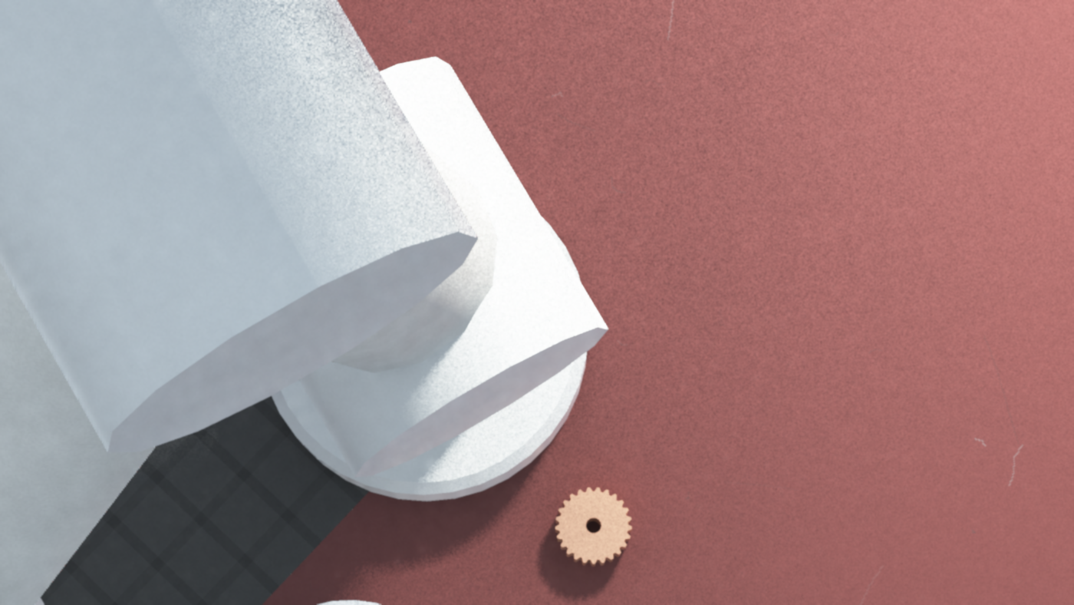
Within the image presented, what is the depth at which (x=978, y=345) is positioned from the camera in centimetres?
102.6

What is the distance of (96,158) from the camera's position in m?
0.553

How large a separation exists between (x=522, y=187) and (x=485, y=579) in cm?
20.3

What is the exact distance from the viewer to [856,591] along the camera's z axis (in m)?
1.012

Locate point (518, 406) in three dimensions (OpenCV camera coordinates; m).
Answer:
(-0.007, 0.038, 0.988)

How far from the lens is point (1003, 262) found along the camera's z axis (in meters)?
1.031

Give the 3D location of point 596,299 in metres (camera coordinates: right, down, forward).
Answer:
(0.022, -0.001, 1.030)

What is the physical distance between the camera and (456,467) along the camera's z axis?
985 millimetres

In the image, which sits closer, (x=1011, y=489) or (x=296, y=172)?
(x=296, y=172)

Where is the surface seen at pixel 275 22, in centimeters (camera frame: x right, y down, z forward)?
(-5.4, -5.8, 56.6)

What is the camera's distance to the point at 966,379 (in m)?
1.024

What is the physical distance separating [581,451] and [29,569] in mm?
379

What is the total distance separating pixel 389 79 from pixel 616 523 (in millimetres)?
234

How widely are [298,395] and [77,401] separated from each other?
0.381m

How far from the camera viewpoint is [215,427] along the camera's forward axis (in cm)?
102.3

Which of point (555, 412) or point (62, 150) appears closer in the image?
point (62, 150)

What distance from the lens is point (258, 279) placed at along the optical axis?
54.7 cm

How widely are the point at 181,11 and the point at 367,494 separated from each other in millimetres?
479

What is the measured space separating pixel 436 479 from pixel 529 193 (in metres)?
0.122

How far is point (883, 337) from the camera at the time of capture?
1.027m
